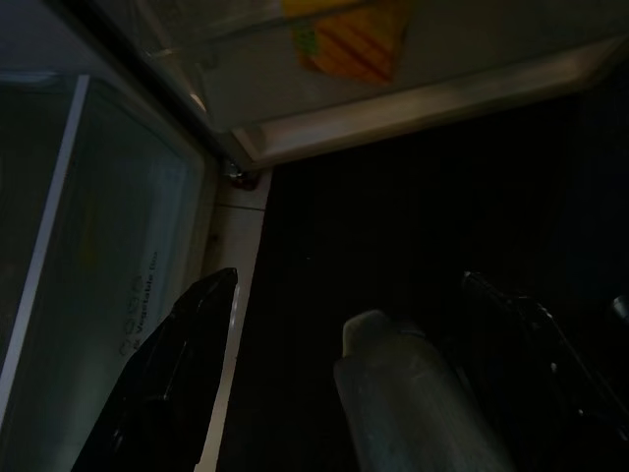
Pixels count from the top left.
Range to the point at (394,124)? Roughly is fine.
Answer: Around 49 cm.
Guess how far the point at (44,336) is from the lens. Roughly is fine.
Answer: Around 33 cm.
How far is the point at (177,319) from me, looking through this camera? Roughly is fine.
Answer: Around 8 cm.
